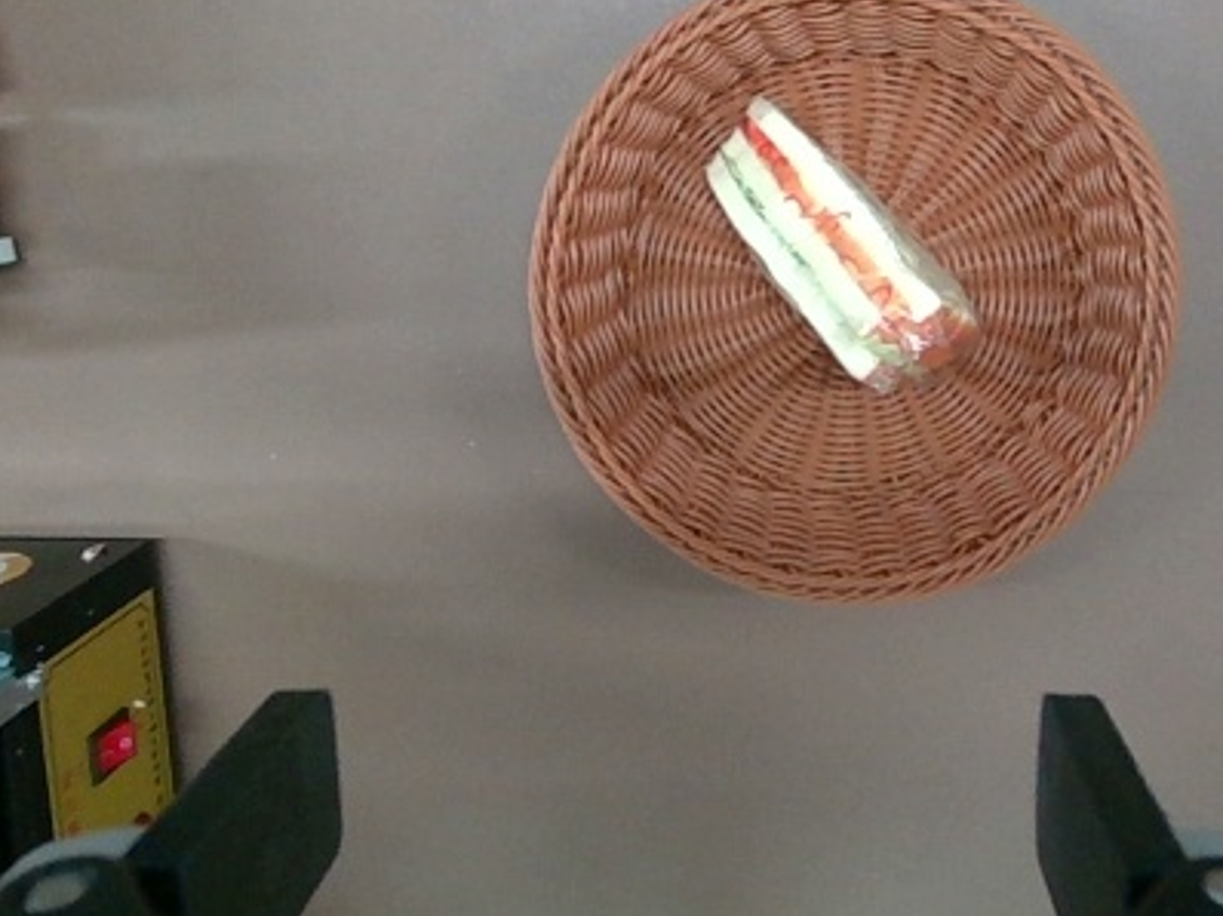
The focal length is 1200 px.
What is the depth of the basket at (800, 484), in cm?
53.8
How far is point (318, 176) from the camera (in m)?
0.586
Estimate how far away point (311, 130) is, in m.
0.582
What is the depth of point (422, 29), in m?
0.573
